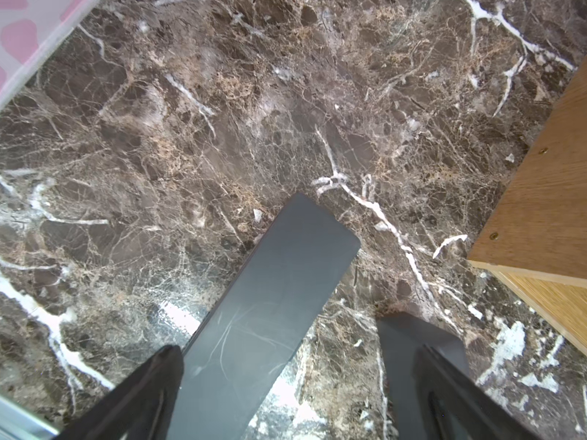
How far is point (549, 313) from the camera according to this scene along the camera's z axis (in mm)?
227

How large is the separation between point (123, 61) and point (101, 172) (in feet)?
0.284

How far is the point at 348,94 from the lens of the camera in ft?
0.742

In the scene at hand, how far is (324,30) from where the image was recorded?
0.224m

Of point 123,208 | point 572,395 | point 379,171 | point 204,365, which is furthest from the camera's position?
point 572,395

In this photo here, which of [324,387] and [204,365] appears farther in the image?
[324,387]

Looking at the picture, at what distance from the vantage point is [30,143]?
0.191m

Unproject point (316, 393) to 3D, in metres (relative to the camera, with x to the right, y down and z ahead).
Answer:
(0.021, 0.142, 0.217)

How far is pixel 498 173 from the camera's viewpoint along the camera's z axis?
0.246 meters

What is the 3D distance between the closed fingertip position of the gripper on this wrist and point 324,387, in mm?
153

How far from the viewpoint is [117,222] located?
0.649 feet

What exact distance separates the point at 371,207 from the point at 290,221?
0.084 meters

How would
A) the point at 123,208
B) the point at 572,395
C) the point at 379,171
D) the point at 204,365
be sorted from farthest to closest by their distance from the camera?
the point at 572,395 → the point at 379,171 → the point at 123,208 → the point at 204,365

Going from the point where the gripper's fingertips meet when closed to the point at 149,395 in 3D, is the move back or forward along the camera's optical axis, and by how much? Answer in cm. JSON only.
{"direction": "back", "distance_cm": 1.9}

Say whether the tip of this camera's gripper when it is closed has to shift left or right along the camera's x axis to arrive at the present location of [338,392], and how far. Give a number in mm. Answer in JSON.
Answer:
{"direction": "right", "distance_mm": 38}

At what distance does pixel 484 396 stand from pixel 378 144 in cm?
19.8

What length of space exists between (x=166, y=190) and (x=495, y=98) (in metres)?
0.326

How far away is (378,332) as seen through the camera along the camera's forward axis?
0.224 meters

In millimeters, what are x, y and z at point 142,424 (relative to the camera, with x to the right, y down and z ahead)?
(-48, 61, 79)

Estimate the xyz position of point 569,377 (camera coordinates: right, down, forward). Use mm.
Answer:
(289, 153, 253)

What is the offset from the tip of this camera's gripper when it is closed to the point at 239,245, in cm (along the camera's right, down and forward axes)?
(-4.7, -3.0, 11.5)

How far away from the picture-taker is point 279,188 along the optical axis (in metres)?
0.216

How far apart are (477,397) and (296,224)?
5.45 inches

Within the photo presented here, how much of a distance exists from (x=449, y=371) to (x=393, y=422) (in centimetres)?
20.1

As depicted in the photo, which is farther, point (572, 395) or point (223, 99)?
point (572, 395)

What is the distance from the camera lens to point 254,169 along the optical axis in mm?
213

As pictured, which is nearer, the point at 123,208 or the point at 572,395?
the point at 123,208
